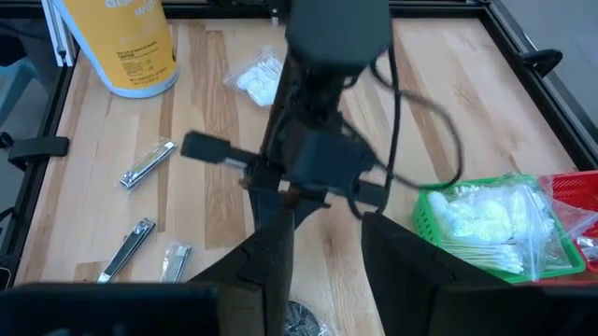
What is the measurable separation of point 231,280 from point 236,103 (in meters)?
0.409

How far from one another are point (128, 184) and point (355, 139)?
287 millimetres

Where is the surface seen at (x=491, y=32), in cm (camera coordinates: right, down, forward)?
(37.3, -26.8, 58.9)

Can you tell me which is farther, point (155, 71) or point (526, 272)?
point (155, 71)

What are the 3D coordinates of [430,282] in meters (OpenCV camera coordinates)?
(0.026, 0.023, 0.060)

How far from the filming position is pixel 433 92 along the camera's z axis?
0.496 meters

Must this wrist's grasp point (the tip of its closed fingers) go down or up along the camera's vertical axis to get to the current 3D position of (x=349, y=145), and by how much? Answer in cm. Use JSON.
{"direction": "up", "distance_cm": 3.4}

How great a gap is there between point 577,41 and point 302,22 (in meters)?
2.969

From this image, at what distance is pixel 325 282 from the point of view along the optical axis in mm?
335

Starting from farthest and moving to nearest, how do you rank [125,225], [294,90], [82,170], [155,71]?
[155,71]
[82,170]
[125,225]
[294,90]

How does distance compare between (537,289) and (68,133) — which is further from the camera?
(68,133)

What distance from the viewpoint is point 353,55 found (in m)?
0.175

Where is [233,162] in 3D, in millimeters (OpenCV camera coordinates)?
(-54, -5, 246)

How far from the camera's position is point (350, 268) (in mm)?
345

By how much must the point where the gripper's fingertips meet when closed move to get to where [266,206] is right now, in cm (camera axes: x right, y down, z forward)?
(-3.7, 1.2, 13.8)

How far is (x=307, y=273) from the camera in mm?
338

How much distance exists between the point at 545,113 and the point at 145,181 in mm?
614

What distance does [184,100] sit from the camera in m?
0.436

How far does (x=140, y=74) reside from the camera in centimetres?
39.3

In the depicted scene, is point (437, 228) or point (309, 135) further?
point (437, 228)

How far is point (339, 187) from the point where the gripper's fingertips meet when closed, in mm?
108

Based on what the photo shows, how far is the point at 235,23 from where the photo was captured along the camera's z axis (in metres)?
0.529

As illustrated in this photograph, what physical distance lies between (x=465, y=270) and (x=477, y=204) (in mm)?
285

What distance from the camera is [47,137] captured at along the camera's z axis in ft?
1.233

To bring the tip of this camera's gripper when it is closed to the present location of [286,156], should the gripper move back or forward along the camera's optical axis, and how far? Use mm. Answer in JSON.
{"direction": "forward", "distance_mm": 109}

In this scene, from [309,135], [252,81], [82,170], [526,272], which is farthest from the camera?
[252,81]

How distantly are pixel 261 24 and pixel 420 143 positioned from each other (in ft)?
1.111
